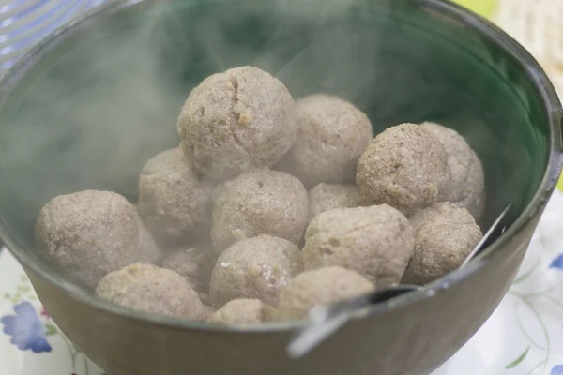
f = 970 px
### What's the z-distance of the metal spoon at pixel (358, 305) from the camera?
434 mm.

